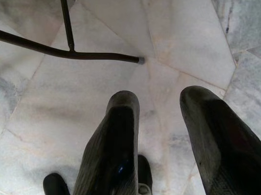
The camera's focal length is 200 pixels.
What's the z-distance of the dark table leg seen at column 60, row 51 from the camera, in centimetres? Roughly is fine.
54 cm.
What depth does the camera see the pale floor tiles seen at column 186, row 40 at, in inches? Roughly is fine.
27 in.
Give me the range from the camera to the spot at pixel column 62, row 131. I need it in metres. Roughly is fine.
0.68 m.
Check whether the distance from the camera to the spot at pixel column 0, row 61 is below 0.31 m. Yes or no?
No.
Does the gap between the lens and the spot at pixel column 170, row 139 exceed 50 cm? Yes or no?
Yes.
